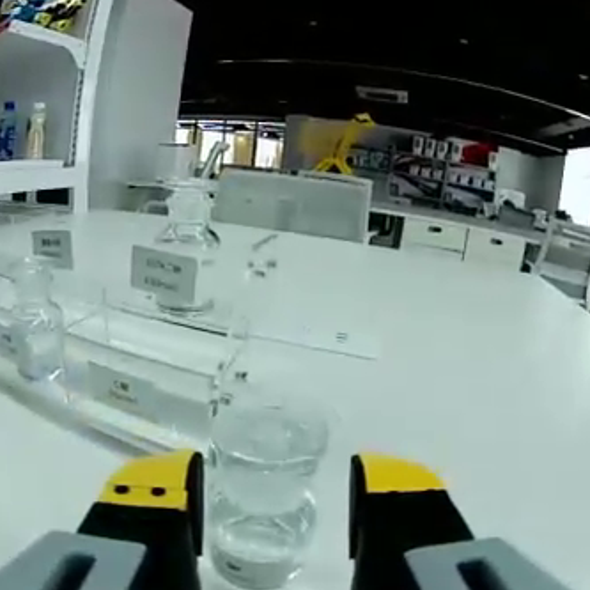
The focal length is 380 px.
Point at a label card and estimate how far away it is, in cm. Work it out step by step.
Pixel: (162, 273)
Endpoints: (157, 300), (168, 251)
Span in pixels = √((168 - 157)² + (300 - 251)²) = 50 px
Actual span ≈ 3.2 cm
Distance from the camera = focal length · actual span / span in pixels = 380 · 3.2 / 50 = 24.3 cm
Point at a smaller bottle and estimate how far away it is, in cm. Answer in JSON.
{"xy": [36, 133], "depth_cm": 86.6}
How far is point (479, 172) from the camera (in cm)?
492.8
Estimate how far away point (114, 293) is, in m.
0.234
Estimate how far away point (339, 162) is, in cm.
243.3
